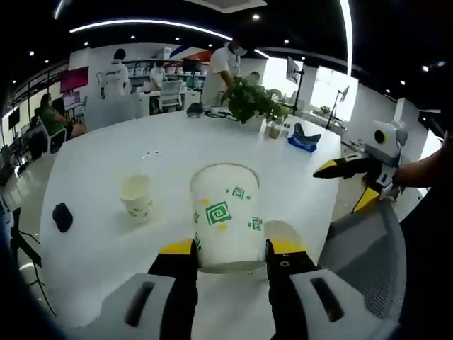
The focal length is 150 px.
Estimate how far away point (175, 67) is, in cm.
424.0
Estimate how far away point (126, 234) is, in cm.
23.5
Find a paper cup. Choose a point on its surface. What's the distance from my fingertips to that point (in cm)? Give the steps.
Where the fingertips would meet: pixel (227, 227), depth ~ 12.4 cm
Paper cup: pixel (230, 240), depth ~ 8.9 cm
Forward = object depth - fingertip depth = 8.9 - 12.4 = -3.5 cm
Right of the fingertips ~ 0.3 cm
Down from the fingertips ~ -0.5 cm
Total distance = sqrt(forward**2 + right**2 + down**2) = sqrt((-3.5)**2 + 0.3**2 + (-0.5)**2) = 3.5 cm
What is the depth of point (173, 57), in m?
4.09
